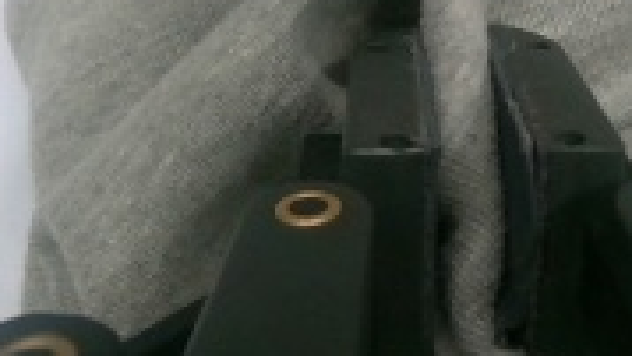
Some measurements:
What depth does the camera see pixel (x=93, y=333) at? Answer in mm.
69

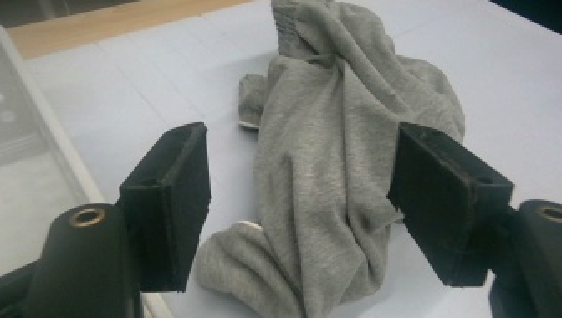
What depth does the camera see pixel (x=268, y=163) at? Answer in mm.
226

